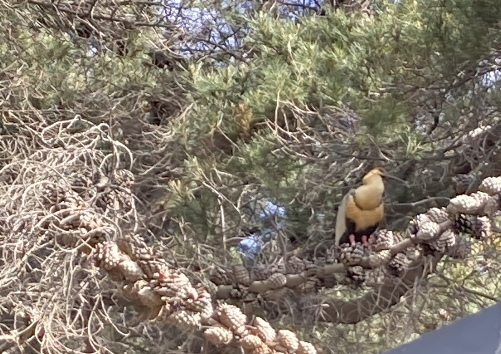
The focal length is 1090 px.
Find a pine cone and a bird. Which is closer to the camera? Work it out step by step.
Pine cone: pixel (467, 203), depth ≈ 368.7 cm
Bird: pixel (362, 210), depth ≈ 472.7 cm
Comparison: 368.7 < 472.7
Closer to the camera: pine cone
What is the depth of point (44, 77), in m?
5.861
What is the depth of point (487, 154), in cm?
478.5
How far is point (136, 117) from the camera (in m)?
6.037
